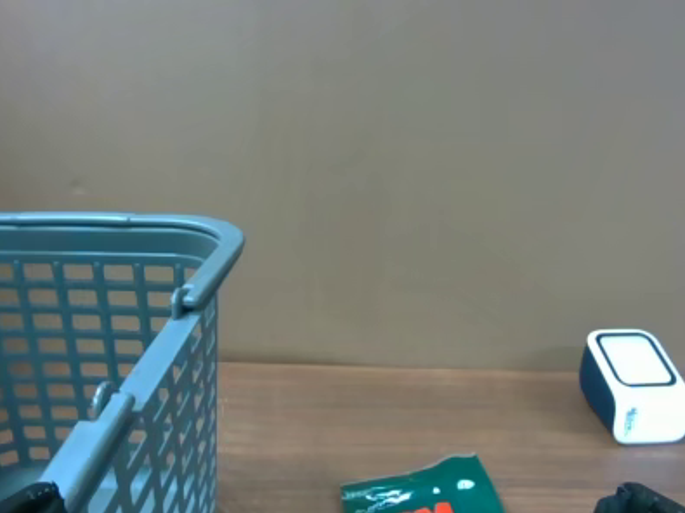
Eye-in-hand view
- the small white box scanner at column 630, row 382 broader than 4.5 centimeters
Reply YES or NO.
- YES.
